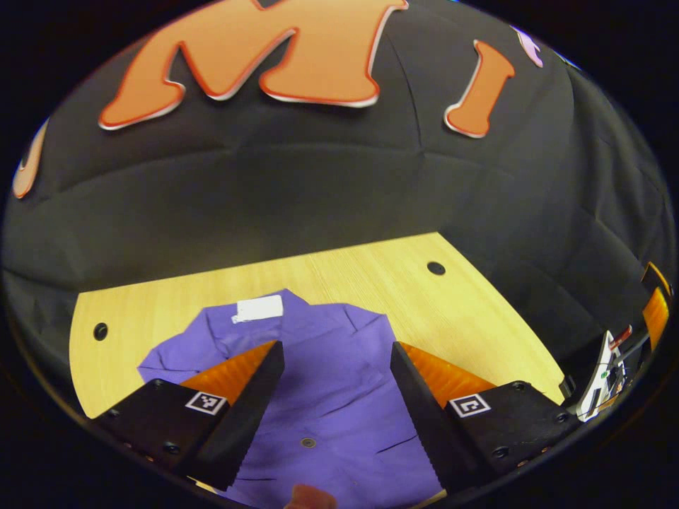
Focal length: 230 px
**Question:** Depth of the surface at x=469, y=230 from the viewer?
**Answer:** 27.9 in

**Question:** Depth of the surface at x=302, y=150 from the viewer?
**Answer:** 12.4 in

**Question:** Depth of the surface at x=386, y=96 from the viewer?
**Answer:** 10.9 in

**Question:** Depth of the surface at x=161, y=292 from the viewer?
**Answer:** 16.2 in

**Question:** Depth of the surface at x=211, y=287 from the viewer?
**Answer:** 17.9 in

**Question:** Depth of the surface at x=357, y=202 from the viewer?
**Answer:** 18.2 in

